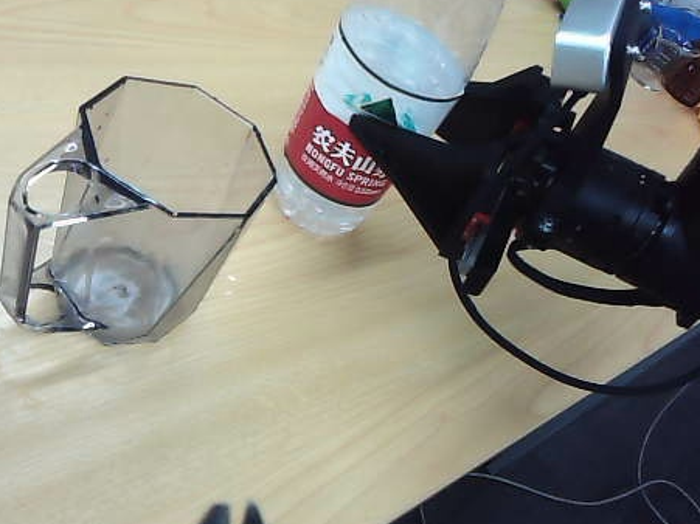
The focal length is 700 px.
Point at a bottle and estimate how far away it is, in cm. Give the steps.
Pixel: (391, 64)
Endpoints: (341, 14), (469, 78)
Span in pixels = √((469 − 341)² + (78 − 14)²) = 143 px
True span ≈ 7.3 cm
Depth = focal length × true span ÷ span in pixels = 700 × 7.3 ÷ 143 = 35.7 cm
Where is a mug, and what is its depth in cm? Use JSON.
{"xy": [143, 211], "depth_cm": 25.5}
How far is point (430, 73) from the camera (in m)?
0.35
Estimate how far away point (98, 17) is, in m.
0.50
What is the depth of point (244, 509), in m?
0.31
